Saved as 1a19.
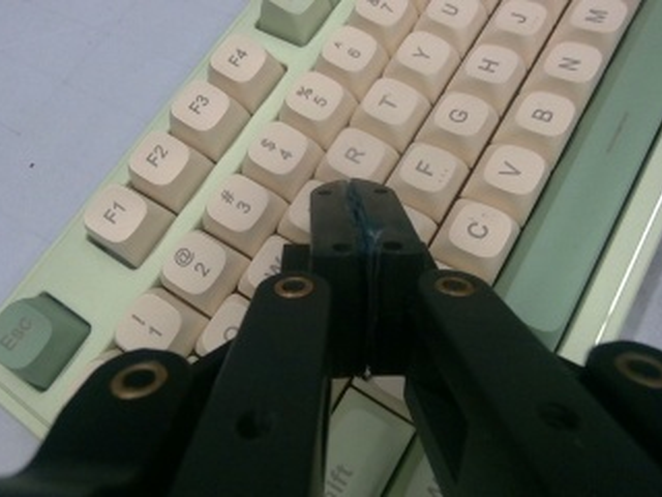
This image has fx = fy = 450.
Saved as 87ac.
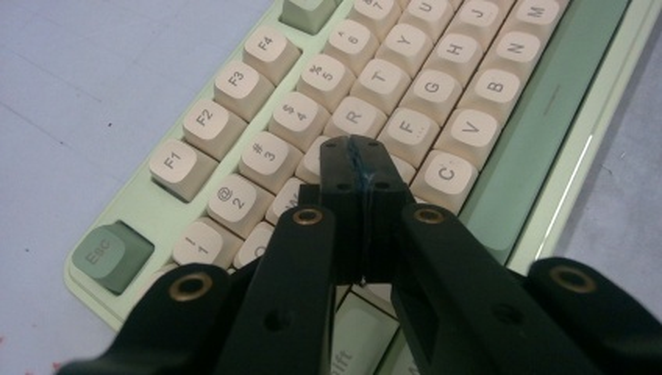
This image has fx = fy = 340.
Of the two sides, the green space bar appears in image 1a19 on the right.
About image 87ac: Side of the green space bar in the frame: right.
